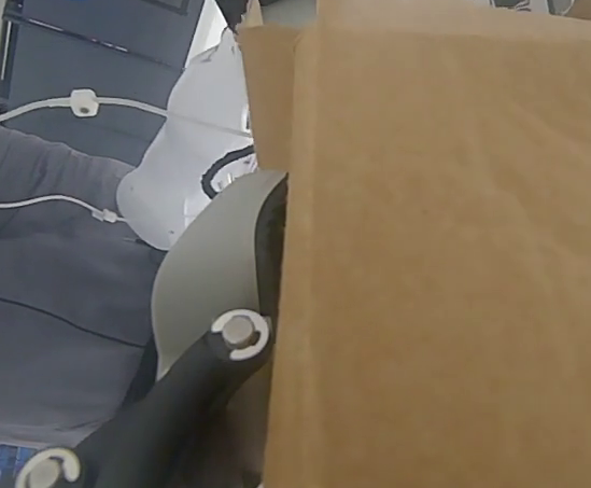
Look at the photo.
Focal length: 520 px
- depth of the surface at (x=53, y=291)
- Around 64 centimeters
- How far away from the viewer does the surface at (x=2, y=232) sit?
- Around 67 centimeters
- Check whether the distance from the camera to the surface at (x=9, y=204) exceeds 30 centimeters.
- Yes
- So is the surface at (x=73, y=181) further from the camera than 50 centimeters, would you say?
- Yes
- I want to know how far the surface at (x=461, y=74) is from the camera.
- Around 9 centimeters
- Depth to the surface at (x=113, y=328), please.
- Around 67 centimeters
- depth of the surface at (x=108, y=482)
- Around 7 centimeters
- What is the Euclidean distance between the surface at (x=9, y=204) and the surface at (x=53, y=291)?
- Around 13 centimeters
